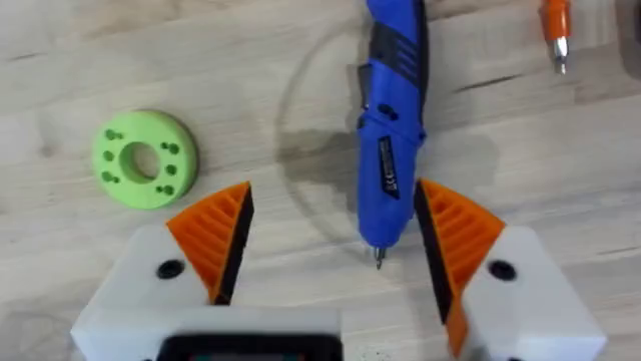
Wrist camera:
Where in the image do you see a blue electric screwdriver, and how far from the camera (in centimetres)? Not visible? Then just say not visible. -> (390,119), 28.3 centimeters
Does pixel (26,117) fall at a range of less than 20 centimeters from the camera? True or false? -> False.
